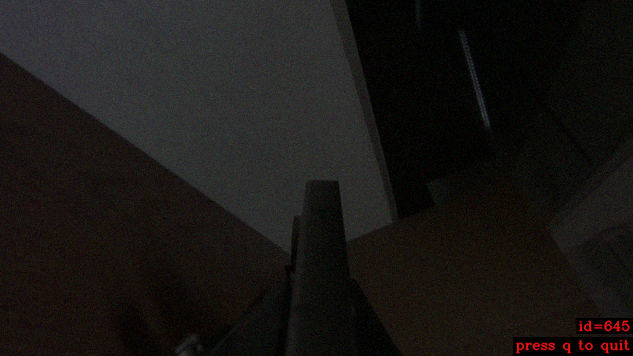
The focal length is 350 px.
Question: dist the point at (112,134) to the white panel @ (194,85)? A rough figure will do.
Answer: 14 centimeters

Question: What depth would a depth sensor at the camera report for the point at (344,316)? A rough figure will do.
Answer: 7 centimeters

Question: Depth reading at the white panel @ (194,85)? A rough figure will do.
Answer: 50 centimeters

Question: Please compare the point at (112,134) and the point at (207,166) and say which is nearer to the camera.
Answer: The point at (112,134)

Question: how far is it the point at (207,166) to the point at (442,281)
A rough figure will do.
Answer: 76 centimeters

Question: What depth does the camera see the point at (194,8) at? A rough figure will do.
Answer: 40 centimeters

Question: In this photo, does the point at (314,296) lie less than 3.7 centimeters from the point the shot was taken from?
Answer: Nope

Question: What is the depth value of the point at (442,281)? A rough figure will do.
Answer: 104 centimeters

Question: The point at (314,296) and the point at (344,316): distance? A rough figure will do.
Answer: 1 centimeter

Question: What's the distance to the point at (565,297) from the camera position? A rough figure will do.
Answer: 92 centimeters

